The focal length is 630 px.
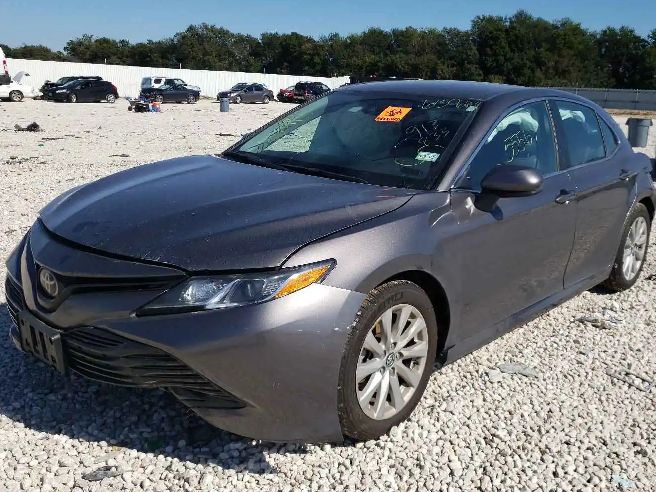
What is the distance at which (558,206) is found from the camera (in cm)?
378

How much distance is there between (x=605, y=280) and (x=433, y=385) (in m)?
2.23

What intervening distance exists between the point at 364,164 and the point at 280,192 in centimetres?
58

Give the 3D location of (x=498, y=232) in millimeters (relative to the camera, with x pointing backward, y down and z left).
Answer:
(-3340, -75, -917)

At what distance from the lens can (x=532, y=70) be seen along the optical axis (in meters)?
72.2

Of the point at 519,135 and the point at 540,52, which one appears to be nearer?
the point at 519,135

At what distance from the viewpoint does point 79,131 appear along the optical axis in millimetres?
17036

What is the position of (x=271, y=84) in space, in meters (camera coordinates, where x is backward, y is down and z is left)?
(-59.40, -15.12, 5.29)

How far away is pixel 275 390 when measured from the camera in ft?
8.13

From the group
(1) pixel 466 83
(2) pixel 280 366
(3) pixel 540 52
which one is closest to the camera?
(2) pixel 280 366

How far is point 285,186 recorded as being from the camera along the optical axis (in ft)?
10.6

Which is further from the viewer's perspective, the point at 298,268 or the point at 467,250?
the point at 467,250

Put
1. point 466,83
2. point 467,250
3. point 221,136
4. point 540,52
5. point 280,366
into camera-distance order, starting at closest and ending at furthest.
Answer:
1. point 280,366
2. point 467,250
3. point 466,83
4. point 221,136
5. point 540,52

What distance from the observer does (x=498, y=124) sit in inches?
139

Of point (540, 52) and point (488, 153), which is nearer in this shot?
point (488, 153)

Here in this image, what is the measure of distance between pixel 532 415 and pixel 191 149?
11.2 meters

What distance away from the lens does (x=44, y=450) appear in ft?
9.25

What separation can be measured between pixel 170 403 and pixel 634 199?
3743 millimetres

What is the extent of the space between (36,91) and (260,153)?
113 ft

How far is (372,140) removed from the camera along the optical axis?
361 cm

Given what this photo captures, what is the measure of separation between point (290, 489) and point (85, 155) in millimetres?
10725

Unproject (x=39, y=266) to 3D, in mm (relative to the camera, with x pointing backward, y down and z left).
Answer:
(-2838, 91, 1277)

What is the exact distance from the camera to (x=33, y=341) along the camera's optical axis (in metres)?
2.83
